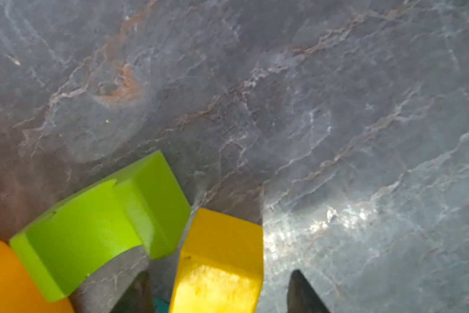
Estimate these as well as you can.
Which horizontal and vertical shift centers the end effector on the yellow block at pixel (219, 276) (centimeters)?
=> 0.0 cm to the right, then 0.5 cm up
What direction, left or right, puts the gripper in line with the green block at pixel (126, 212)?
=> left
In the tool frame, what's the up-or-down component of the offset to the green block at pixel (126, 212) from the tool axis (centimeters)?
=> 2.3 cm up
The yellow block at pixel (219, 276) — depth (centimeters)?
=> ~9.4 cm
In the approach direction, what's the distance between the fingertips and the green block at pixel (126, 212) (centimeters)?
=> ~1.0 cm
